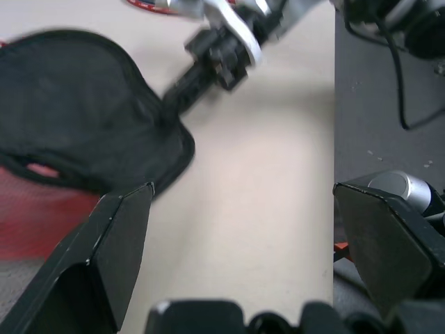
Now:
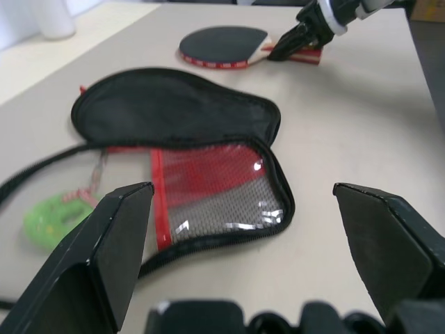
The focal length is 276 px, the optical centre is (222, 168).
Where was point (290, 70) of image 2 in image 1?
hidden
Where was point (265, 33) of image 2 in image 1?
out of view
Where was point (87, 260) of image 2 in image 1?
on the gripper
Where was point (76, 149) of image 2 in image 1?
out of view
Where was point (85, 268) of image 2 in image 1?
on the gripper
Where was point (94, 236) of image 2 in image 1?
on the gripper
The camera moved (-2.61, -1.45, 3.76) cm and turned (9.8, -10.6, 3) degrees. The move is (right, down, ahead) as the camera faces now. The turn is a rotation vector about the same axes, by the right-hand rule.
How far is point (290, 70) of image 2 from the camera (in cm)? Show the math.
Match in image 1: hidden, so can't triangulate
Depth ≈ 42.9 cm
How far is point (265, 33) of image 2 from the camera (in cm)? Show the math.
Match in image 1: out of view, so can't triangulate
Depth ≈ 51.6 cm
